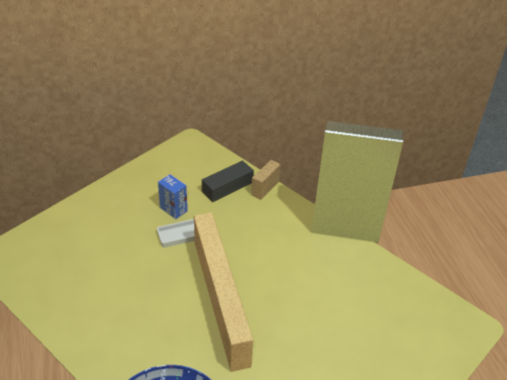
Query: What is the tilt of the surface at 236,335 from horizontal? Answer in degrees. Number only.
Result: 1
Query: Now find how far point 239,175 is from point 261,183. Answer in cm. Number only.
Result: 4.4
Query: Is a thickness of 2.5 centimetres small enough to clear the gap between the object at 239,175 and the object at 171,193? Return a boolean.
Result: true
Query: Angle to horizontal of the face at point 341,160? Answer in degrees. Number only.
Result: 90
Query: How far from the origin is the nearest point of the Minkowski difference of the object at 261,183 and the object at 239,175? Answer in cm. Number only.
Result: 1.4
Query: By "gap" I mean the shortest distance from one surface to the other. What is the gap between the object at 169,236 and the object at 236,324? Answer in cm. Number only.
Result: 0.6
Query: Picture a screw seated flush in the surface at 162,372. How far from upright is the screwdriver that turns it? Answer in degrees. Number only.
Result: 67
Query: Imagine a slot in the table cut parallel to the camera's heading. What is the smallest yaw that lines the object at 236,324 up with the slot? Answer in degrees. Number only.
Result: 17
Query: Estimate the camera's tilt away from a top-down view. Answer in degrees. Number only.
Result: 47
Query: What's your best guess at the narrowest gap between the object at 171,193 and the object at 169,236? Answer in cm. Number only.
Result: 1.6
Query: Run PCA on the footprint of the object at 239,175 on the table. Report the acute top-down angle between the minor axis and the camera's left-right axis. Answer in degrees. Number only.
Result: 50
